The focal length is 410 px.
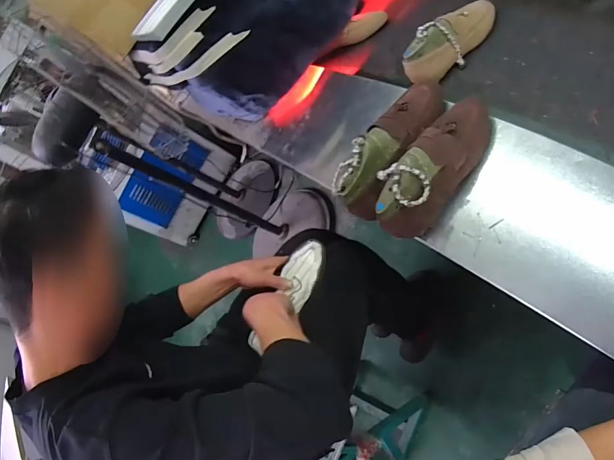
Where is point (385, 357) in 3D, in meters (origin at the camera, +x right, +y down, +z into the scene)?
(0.240, 0.402, 1.217)

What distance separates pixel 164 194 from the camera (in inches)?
72.85

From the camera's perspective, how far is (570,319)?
1.331ft

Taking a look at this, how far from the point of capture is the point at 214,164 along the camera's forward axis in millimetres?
1911

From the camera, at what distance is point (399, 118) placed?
23.47 inches

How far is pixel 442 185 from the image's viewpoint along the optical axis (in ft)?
1.789

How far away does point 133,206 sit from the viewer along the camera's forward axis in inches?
71.09

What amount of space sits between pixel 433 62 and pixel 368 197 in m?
0.299

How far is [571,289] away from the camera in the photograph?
410 millimetres

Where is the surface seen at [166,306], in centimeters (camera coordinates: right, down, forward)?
(-30.5, 15.2, 81.6)

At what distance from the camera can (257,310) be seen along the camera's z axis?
1.928 feet

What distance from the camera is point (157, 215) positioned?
6.198 feet

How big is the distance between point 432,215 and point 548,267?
0.597 ft

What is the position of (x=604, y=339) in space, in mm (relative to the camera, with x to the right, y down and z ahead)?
(348, 127, 371)
